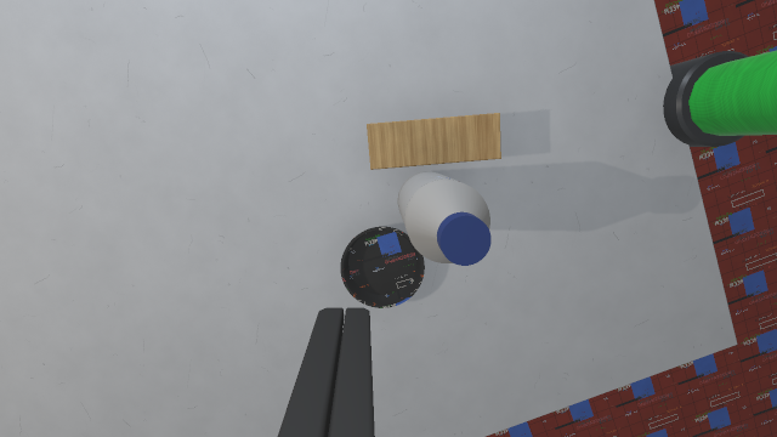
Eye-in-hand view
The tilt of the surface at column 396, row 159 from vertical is 90 deg.
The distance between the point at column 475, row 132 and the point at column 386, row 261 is 15.8 cm.
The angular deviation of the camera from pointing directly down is 10 deg.
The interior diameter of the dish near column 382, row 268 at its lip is 8.0 cm.
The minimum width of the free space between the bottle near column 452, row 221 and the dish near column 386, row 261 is 0.7 cm.
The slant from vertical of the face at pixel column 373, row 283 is 90 deg.
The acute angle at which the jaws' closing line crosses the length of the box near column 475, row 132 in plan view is 5 deg.
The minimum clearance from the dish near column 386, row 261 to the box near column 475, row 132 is 5.8 cm.
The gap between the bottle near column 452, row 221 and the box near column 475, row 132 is 0.9 cm.
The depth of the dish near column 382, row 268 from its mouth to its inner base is 1.9 cm.
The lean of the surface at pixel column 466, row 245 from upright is 90 deg.
